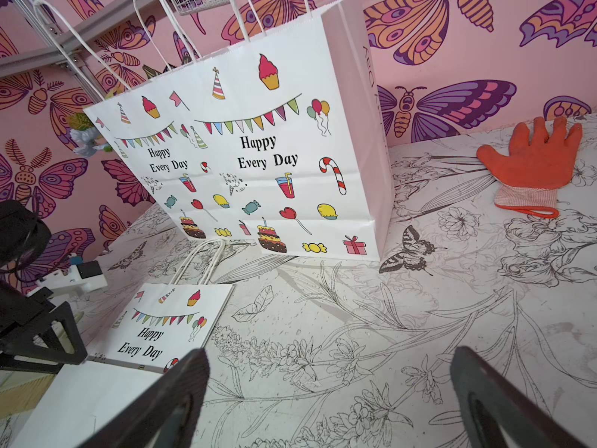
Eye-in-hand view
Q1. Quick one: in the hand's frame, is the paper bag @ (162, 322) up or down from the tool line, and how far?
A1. 0.220 m down

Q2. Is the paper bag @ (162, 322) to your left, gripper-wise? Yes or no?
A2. yes

